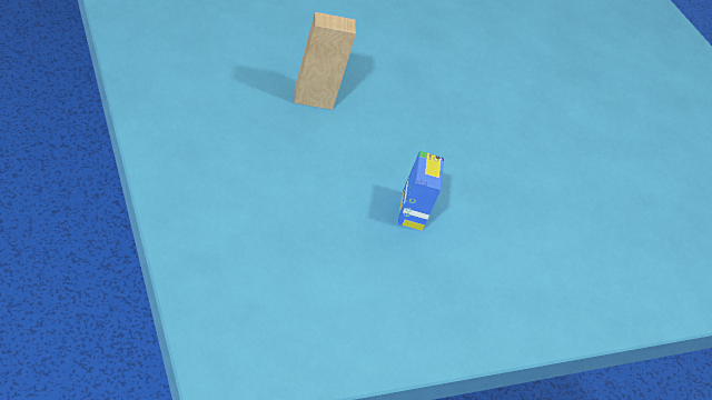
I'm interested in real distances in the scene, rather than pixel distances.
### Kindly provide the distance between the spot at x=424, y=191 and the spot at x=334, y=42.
around 7.5 inches

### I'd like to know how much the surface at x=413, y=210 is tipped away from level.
around 90 degrees

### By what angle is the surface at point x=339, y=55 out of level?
around 90 degrees

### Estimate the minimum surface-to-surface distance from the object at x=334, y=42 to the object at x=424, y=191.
around 5.3 inches

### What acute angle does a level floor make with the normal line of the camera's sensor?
around 44 degrees

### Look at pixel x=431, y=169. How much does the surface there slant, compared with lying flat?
around 0 degrees

